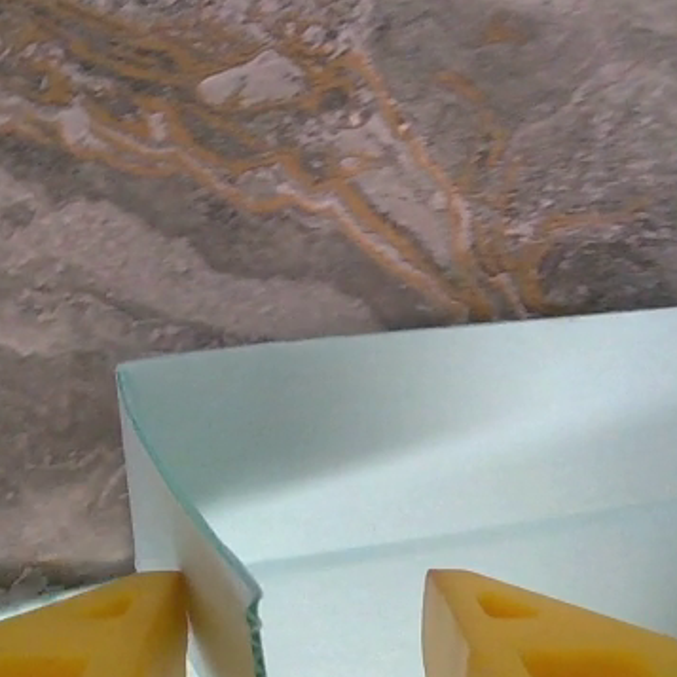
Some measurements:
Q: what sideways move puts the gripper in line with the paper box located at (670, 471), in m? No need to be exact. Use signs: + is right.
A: 0.07
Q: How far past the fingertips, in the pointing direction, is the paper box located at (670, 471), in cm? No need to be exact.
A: 4
